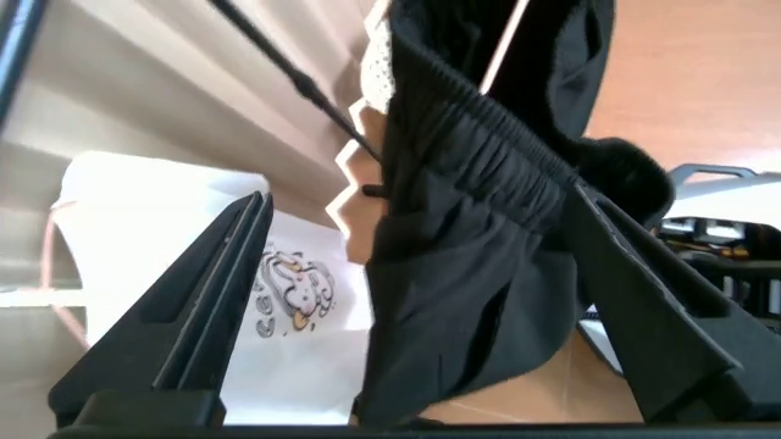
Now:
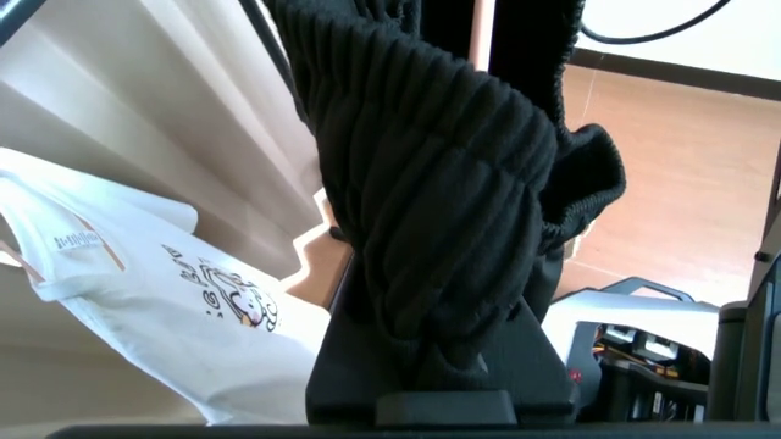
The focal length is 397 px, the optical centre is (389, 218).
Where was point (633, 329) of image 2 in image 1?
[692, 218]
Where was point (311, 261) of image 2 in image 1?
[349, 222]
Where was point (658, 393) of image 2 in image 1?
[727, 277]
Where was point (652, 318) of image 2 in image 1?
[711, 203]
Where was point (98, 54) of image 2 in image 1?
[91, 86]
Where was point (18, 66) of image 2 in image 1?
[26, 124]
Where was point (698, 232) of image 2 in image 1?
[753, 95]
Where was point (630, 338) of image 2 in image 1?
[689, 227]
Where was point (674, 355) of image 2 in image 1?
[740, 234]
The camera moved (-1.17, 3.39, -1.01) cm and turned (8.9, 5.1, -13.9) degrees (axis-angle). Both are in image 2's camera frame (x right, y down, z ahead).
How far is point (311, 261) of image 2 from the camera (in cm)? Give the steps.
In image 1: (349, 222)
Lens distortion: small
Corrected for the turn = (349, 222) rotated by (-8.9, -5.1, 13.9) degrees = (305, 270)
Parallax in y = 270 - 261 = 9 px, too small to triangulate
Estimated depth ~ 147.6 cm
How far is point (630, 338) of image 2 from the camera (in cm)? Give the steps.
In image 1: (689, 227)
Lens distortion: small
Corrected for the turn = (689, 227) rotated by (-8.9, -5.1, 13.9) degrees = (627, 352)
Parallax in y = 352 - 338 = 14 px
Pixels from centre = 352 - 218 = 134 px
Depth = (focal length * move down - pixels from centre * move ahead) / parallax = (397 * 3.39 - 134 * (-1.01)) / 14 = (1345.83 - (-135.34)) / 14 = 1481.17 / 14 = 105.8 cm
